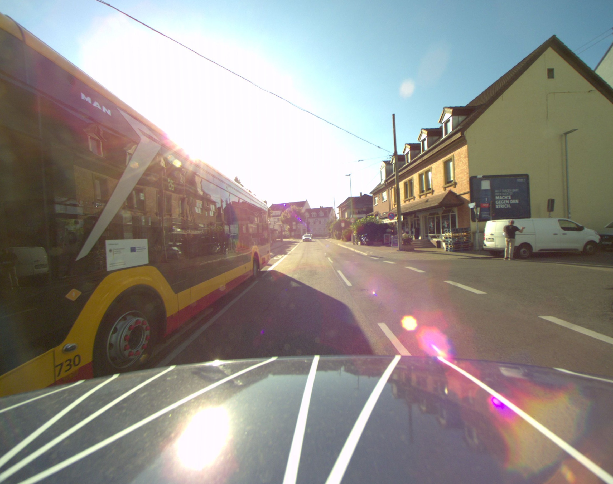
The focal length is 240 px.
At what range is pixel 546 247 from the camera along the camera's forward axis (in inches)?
425

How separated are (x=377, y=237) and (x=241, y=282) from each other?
20899mm

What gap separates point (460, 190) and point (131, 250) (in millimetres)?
17575

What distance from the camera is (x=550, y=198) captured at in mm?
14450

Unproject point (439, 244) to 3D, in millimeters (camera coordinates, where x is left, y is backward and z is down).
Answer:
(-10163, -17685, 206)

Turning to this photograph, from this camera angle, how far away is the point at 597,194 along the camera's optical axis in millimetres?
14458

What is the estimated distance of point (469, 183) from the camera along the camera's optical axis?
565 inches

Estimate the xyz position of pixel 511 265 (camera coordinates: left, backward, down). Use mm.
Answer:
(-8758, -9783, 1005)

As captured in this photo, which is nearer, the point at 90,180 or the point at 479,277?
the point at 90,180

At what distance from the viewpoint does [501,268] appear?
9096mm

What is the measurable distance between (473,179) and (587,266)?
23.9 ft

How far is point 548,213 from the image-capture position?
14.5m

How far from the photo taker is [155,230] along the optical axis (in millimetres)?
4639

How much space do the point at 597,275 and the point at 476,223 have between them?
298 inches

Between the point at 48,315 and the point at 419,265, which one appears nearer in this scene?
the point at 48,315

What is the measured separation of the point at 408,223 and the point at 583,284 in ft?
72.7

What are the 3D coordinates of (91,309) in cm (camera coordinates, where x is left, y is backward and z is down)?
(197, -233, 63)

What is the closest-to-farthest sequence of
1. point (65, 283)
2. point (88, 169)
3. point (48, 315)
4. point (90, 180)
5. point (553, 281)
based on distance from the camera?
point (48, 315) → point (65, 283) → point (88, 169) → point (90, 180) → point (553, 281)

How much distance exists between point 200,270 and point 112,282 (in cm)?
192

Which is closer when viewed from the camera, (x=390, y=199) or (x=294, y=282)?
(x=294, y=282)

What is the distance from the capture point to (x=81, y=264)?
2519 millimetres

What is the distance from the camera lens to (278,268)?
12.4 m

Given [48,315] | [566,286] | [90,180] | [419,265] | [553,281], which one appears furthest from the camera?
[419,265]
